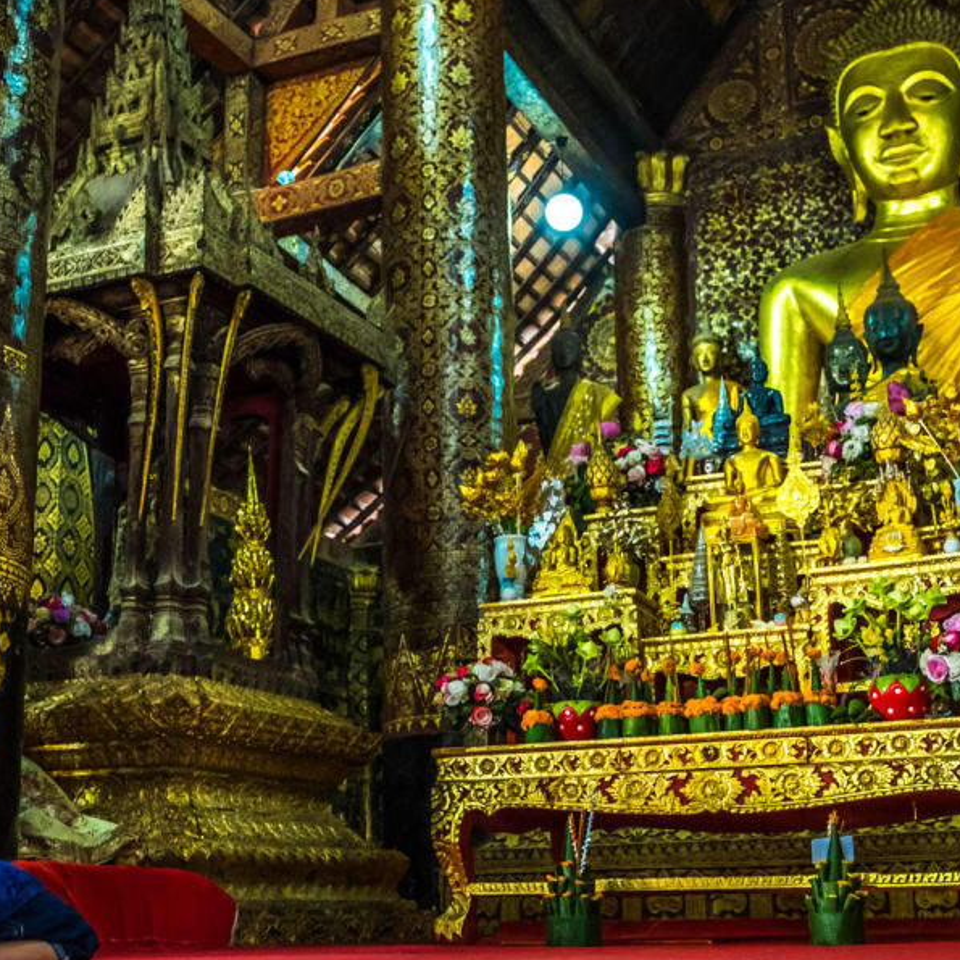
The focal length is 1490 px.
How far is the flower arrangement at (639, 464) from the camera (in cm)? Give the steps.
Endpoints: (634, 433), (634, 507)
Physical span: about 29.9 cm
Apparent span = 507 - 433 = 74 px
Depth = focal length * physical span / apparent span = 1490 * 29.9 / 74 = 602.0 cm
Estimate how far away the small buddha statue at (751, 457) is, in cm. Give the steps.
Endpoints: (747, 405), (747, 495)
Physical span: about 36.1 cm
Apparent span = 495 - 405 = 90 px
Depth = focal length * physical span / apparent span = 1490 * 36.1 / 90 = 597.7 cm
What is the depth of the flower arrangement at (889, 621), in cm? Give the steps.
Endpoints: (838, 604), (945, 604)
Physical span: about 31.4 cm
Apparent span = 945 - 838 = 107 px
Depth = focal length * physical span / apparent span = 1490 * 31.4 / 107 = 437.3 cm
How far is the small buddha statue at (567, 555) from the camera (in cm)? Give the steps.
Endpoints: (564, 513), (564, 594)
Physical span: about 29.3 cm
Apparent span = 594 - 513 = 81 px
Depth = focal length * physical span / apparent span = 1490 * 29.3 / 81 = 539.0 cm
